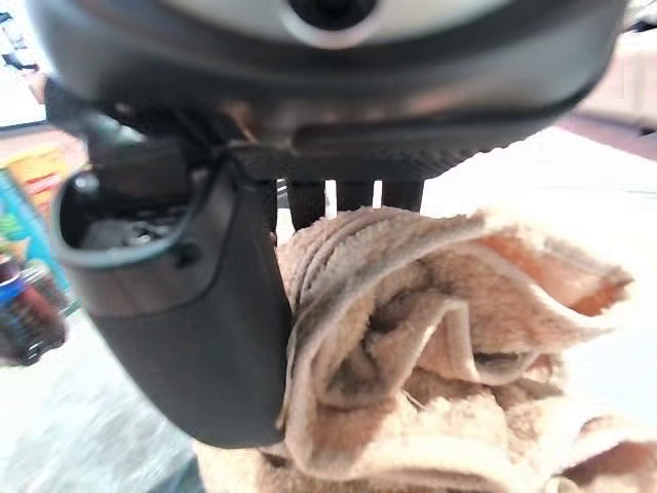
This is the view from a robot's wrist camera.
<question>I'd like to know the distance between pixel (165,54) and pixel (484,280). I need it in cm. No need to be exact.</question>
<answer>Somewhere around 7 centimeters.</answer>
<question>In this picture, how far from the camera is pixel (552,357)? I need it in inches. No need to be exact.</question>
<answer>3 inches from the camera.</answer>
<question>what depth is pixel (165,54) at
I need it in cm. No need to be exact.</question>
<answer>Estimated at 4 centimeters.</answer>
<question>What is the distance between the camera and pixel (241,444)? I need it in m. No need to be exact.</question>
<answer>Close to 0.08 meters.</answer>
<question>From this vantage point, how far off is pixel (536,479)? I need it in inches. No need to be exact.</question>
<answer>3 inches or so.</answer>
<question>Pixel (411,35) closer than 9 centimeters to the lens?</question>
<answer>yes</answer>
